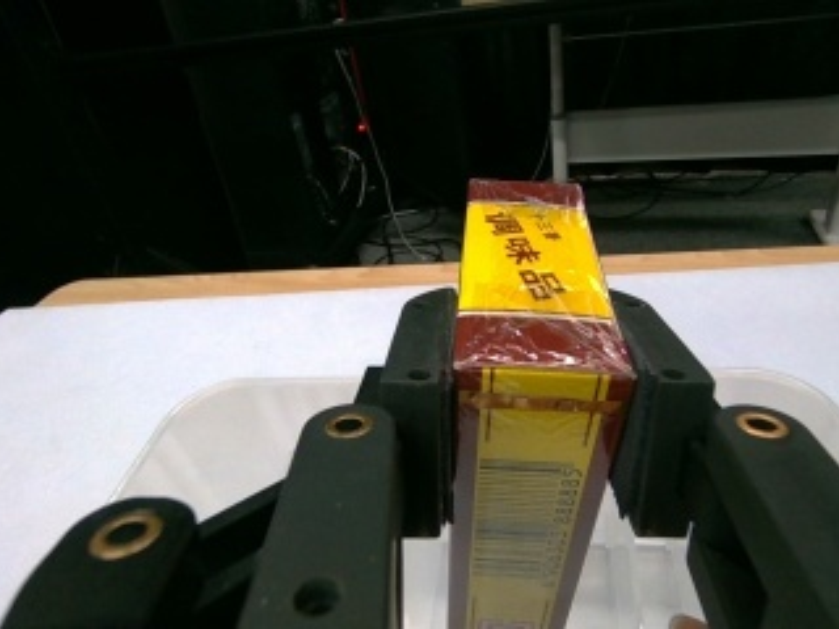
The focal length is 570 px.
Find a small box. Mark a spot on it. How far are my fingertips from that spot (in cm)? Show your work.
Where the fingertips would meet: at (515, 347), depth: about 11.2 cm
Small box: at (544, 370), depth: about 7.7 cm
Ahead = object depth - fingertip depth = 7.7 - 11.2 = -3.5 cm
Right of the fingertips: about 0.1 cm
Down from the fingertips: about 0.1 cm
Straight-line distance = sqrt(ahead^2 + right^2 + down^2) = sqrt((-3.5)^2 + 0.1^2 + 0.1^2) = 3.5 cm
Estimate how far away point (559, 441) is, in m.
0.083
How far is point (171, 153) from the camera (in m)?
1.350
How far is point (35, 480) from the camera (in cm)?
32.8
